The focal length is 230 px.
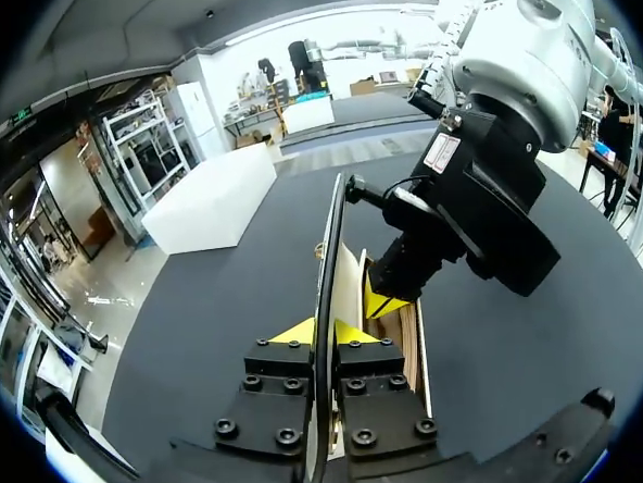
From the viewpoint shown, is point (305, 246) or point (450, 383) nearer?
point (450, 383)

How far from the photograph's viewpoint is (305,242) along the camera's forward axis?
50.1 cm

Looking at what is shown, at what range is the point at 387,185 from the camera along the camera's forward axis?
59.8cm

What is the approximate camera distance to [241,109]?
15.524ft

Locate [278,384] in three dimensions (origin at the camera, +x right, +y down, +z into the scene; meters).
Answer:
(-0.015, 0.050, 0.069)

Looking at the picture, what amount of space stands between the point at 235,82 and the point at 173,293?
5788 mm

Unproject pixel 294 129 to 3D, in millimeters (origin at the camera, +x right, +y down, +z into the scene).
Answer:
(-183, -762, 1442)

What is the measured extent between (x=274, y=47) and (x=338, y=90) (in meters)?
1.898

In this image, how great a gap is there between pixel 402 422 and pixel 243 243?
55.9 centimetres

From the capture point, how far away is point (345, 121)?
4.428 feet

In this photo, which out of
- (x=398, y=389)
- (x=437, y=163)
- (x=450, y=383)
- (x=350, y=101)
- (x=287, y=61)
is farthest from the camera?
(x=287, y=61)

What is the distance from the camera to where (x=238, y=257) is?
52.1 cm

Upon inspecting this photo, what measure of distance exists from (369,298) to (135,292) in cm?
296.5

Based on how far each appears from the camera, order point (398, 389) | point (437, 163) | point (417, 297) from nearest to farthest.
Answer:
point (398, 389), point (437, 163), point (417, 297)

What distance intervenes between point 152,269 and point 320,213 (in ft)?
9.000

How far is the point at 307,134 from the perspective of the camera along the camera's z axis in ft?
4.177

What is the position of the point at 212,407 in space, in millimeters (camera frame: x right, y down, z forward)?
(-165, 251, 252)

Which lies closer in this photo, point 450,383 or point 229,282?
point 450,383

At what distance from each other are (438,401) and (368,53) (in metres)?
2.819

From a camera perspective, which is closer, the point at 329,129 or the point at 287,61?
the point at 329,129

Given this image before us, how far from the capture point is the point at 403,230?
144 millimetres

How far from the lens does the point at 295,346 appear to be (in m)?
0.086

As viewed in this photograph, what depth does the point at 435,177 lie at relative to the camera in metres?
0.124
